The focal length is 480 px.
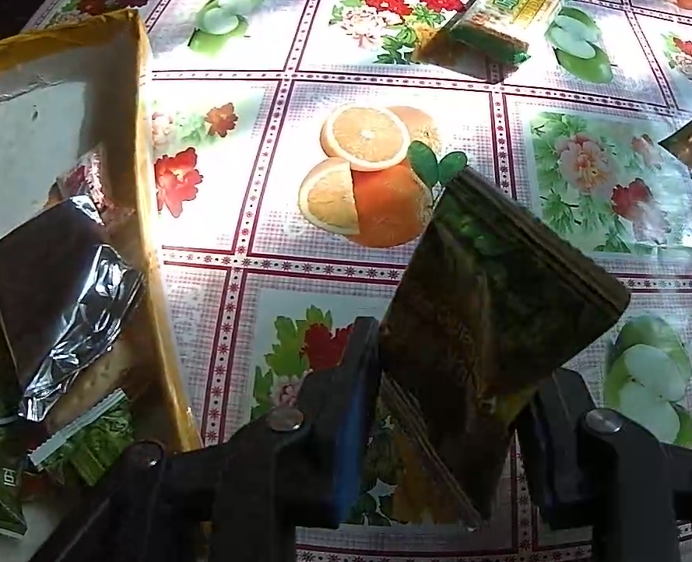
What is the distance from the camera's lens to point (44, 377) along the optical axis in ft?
0.488

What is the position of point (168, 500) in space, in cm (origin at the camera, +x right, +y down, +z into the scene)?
(-3.1, 3.7, 7.0)

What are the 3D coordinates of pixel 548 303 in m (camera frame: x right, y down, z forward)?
(0.033, 0.004, 0.074)

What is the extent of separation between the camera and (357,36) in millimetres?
278

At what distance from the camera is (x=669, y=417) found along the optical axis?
0.562 feet

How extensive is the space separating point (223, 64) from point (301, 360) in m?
0.191

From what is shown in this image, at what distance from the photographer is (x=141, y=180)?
0.637 feet

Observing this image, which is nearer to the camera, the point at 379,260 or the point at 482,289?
the point at 482,289

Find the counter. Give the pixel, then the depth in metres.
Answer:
[602, 135], 0.236 metres

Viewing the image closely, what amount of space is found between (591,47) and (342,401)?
0.988ft

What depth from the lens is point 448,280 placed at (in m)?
0.095

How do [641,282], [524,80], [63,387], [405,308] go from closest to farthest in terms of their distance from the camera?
[405,308] → [63,387] → [641,282] → [524,80]

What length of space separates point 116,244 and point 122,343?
0.044 meters

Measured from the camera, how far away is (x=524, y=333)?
0.256ft

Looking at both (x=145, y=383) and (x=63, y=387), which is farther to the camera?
(x=145, y=383)

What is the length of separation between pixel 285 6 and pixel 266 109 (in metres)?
0.100

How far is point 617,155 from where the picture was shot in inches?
9.05

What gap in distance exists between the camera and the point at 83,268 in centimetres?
16.7
